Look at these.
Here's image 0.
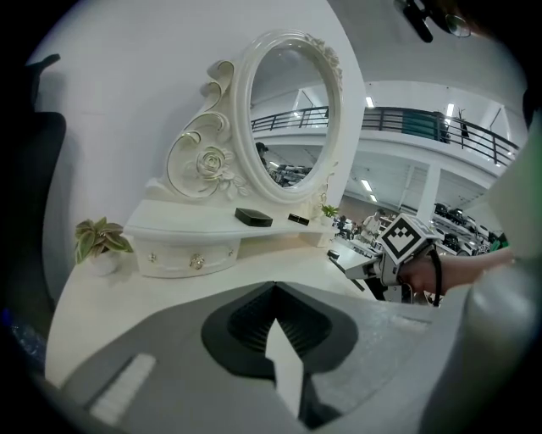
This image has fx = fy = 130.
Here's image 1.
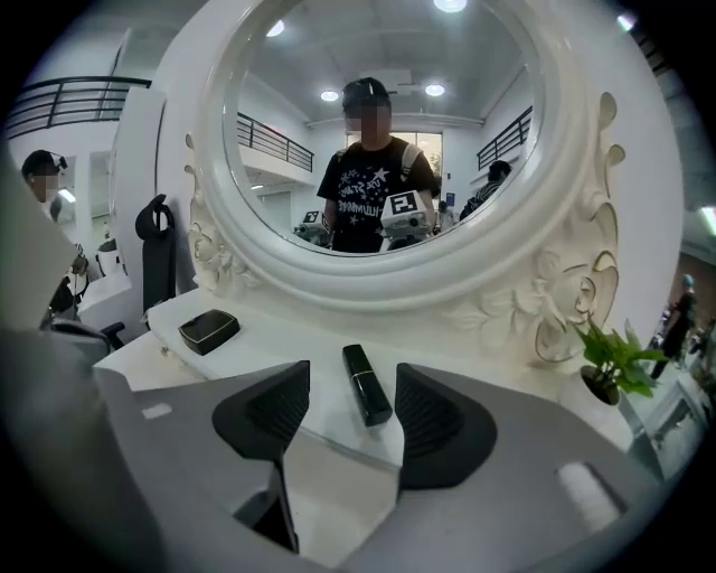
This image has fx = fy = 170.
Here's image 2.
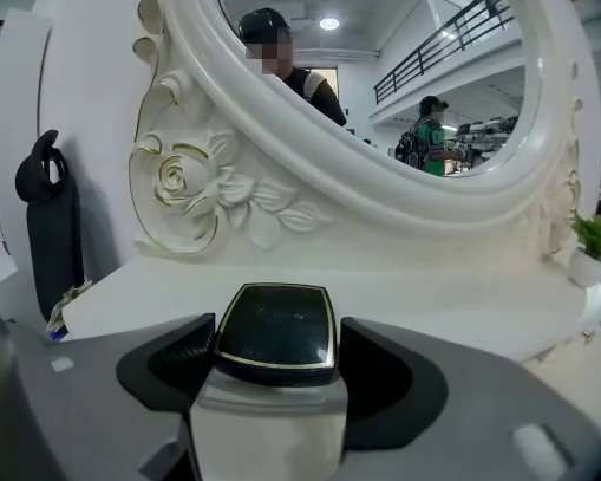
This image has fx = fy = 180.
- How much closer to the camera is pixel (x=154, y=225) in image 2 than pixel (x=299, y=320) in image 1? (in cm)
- 5.4 cm
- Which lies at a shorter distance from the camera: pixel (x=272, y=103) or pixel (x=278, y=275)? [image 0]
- pixel (x=278, y=275)
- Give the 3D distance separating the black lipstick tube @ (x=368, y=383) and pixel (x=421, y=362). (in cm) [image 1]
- approx. 7.6 cm
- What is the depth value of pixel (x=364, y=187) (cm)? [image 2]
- approx. 13.1 cm
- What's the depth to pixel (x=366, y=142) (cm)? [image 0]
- approx. 210.3 cm
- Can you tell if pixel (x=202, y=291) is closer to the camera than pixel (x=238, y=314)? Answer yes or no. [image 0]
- no
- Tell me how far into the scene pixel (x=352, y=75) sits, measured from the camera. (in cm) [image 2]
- approx. 349.9 cm
